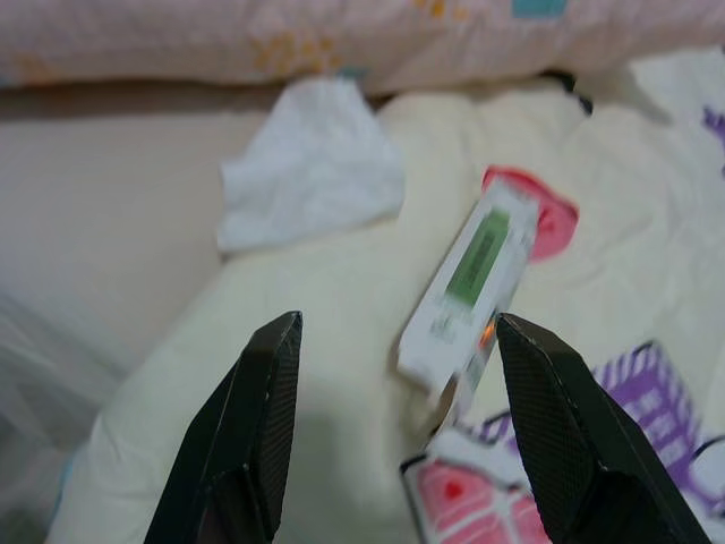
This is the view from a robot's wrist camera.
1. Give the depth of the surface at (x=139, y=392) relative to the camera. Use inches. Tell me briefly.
Close to 7.9 inches.
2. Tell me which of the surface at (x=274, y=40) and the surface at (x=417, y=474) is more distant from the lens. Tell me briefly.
The surface at (x=274, y=40) is the more distant one.
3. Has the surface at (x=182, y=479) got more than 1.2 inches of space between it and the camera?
yes
